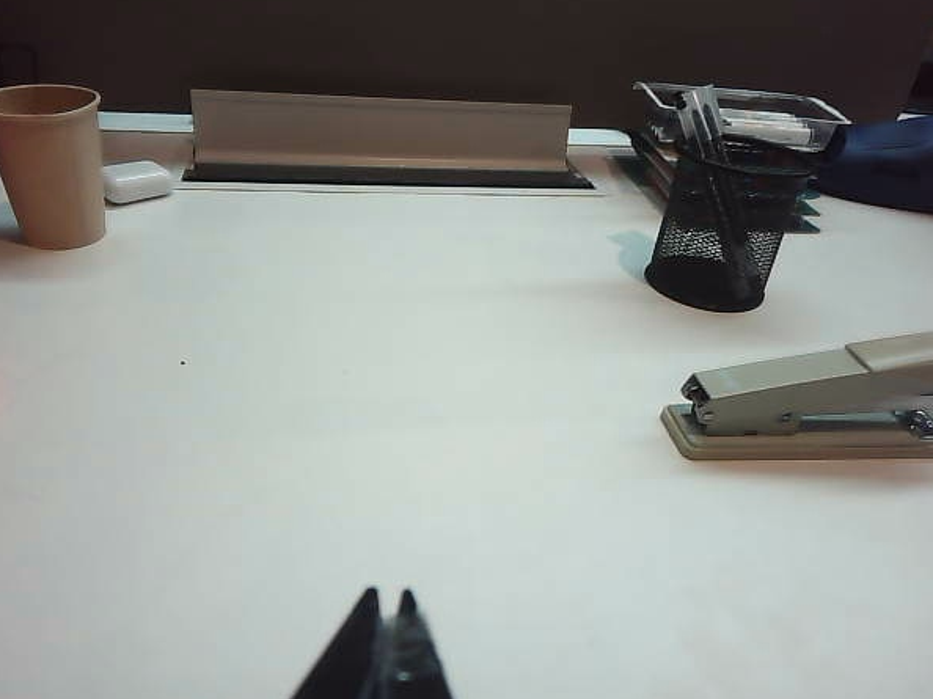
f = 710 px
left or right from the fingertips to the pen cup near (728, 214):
Right.
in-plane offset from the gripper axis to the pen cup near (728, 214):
181 millimeters right and 80 millimeters down.
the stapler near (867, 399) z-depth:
350 millimeters.
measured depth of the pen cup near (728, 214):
463 millimeters.
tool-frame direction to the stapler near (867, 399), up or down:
Down.
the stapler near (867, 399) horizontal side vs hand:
Right.
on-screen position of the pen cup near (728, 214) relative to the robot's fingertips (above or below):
Above.
